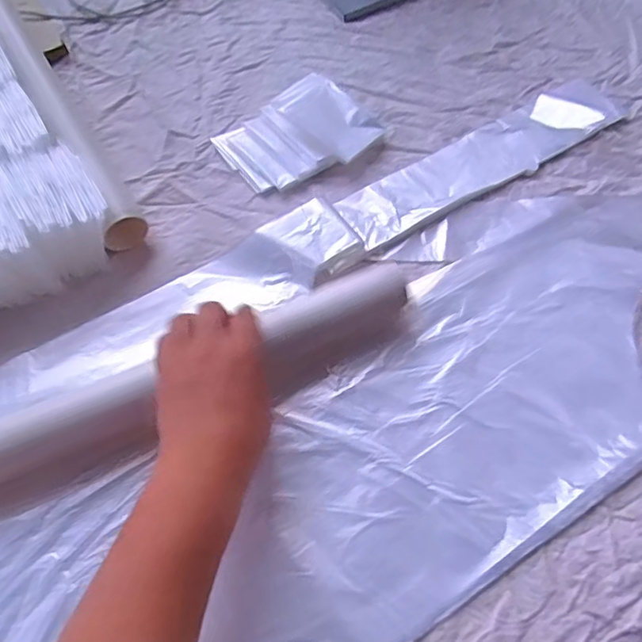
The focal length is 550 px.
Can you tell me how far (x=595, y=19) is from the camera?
2.012 ft

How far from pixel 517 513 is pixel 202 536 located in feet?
0.675

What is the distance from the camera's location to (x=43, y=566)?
1.128 ft

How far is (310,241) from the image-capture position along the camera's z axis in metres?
0.450

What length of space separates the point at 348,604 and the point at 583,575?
0.488 feet

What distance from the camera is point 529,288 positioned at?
1.441 feet

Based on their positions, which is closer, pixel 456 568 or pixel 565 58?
pixel 456 568

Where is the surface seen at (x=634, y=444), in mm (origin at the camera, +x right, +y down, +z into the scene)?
(214, 84, 375)

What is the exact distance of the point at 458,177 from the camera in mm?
498

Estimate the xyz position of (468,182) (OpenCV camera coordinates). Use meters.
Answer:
(0.133, -0.125, 0.496)

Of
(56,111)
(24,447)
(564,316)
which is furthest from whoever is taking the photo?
(56,111)

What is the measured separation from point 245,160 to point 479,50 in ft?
0.962

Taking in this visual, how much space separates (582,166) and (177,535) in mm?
467

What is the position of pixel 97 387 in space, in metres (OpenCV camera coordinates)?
(-0.164, 0.049, 0.404)

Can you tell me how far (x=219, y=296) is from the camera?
44.0 cm

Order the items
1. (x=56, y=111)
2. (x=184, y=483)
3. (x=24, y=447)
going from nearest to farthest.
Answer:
(x=184, y=483), (x=24, y=447), (x=56, y=111)

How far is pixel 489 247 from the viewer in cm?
46.1

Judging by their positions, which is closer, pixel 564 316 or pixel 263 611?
pixel 263 611

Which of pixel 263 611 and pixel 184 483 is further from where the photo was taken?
pixel 263 611

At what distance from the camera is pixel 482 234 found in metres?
0.470

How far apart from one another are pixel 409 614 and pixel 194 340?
0.213 m

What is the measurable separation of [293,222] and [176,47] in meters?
0.293

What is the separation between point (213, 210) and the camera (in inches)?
19.34
